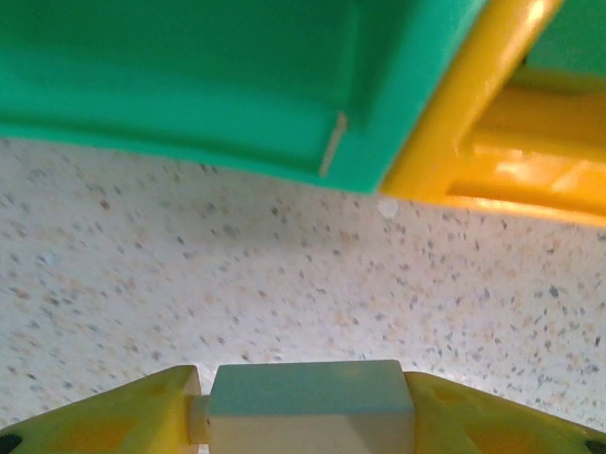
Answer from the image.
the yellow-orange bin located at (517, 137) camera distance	10.4cm
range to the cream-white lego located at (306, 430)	7.7cm
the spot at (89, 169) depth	14.2cm
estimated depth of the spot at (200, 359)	15.8cm
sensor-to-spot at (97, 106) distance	10.1cm
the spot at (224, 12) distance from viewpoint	13.3cm
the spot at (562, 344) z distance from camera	16.9cm
